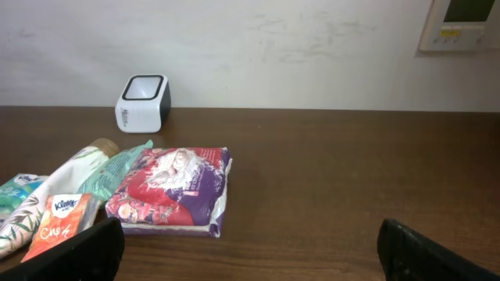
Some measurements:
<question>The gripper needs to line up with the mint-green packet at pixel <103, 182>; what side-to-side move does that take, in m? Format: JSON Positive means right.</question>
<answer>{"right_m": -0.177}</answer>
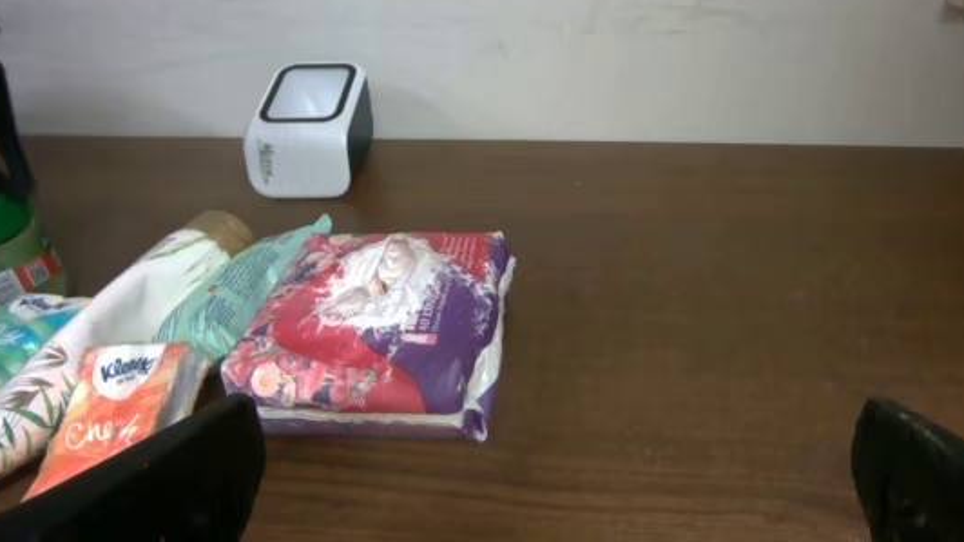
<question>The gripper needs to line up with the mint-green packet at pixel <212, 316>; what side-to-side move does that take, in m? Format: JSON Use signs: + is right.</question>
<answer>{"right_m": -0.178}</answer>
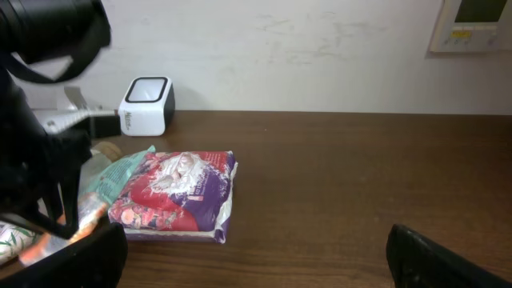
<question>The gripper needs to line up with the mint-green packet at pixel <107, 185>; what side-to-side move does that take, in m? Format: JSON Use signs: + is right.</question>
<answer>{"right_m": -0.177}</answer>
